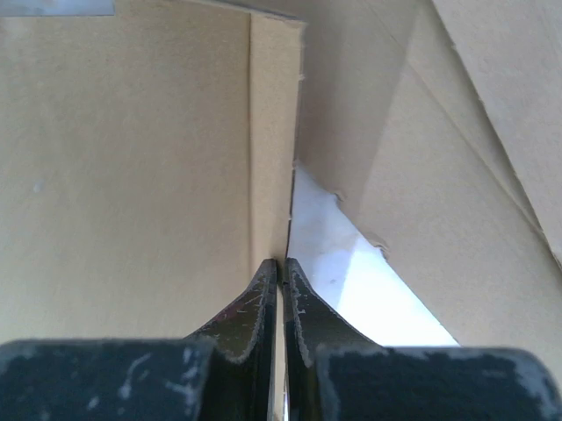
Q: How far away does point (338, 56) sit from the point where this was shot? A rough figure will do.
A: ~15 cm.
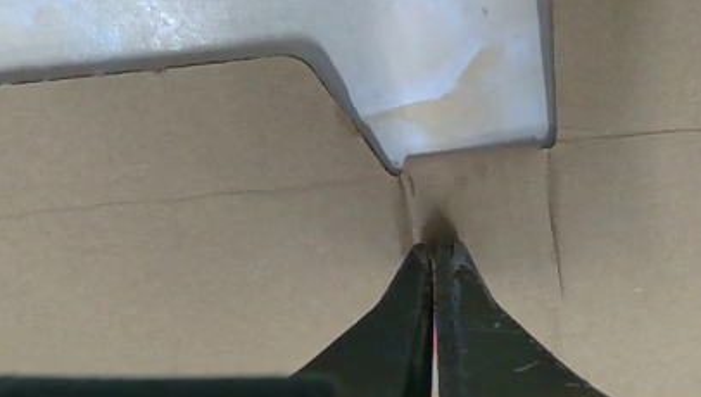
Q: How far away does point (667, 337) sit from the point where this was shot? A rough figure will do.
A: ~16 cm.
